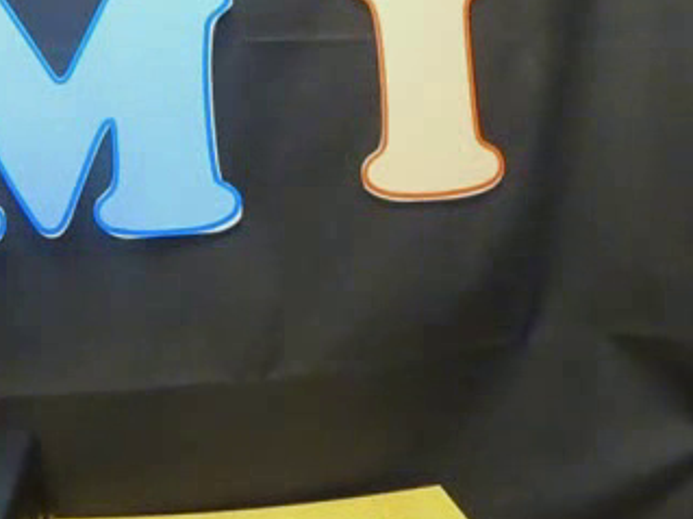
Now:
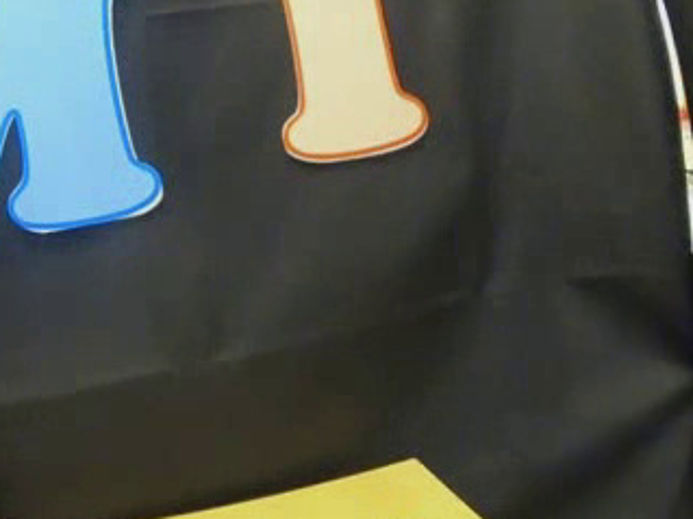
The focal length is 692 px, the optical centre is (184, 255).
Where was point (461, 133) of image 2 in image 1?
[531, 186]
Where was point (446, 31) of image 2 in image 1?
[529, 85]
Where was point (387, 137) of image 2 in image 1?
[462, 183]
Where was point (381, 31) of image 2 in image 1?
[467, 79]
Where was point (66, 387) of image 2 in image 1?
[126, 383]
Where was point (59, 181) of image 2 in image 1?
[146, 191]
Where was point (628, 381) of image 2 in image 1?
[652, 436]
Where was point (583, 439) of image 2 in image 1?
[600, 486]
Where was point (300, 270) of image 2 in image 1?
[360, 297]
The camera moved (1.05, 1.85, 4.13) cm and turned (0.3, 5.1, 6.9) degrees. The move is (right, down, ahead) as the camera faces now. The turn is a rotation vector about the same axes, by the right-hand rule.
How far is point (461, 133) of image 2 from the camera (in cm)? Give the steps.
In image 1: (531, 186)
Lens distortion: too large to triangulate
Depth by eye ≈ 66.1 cm
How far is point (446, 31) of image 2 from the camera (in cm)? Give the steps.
In image 1: (529, 85)
Lens distortion: too large to triangulate
Depth by eye ≈ 64.4 cm
